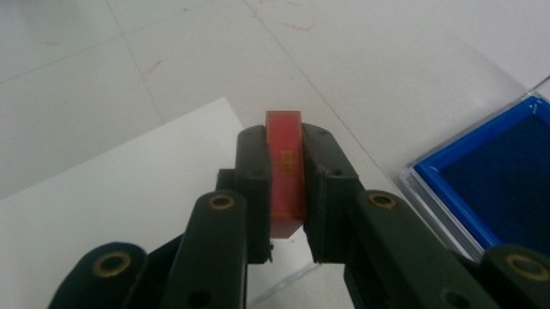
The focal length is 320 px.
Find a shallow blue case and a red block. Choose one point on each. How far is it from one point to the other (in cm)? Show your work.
Shallow blue case: pixel (493, 175), depth: about 14.8 cm
Red block: pixel (285, 143), depth: about 9.7 cm
Gap in the image plane: about 10.5 cm
Depth gap = 14.8 - 9.7 = 5.1 cm
Distance = sqrt(gap in the image plane^2 + depth gap^2) = sqrt(10.5^2 + 5.1^2) = 11.7 cm
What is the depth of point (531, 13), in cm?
21.9
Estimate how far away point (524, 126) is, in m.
0.160
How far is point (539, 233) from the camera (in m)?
0.135
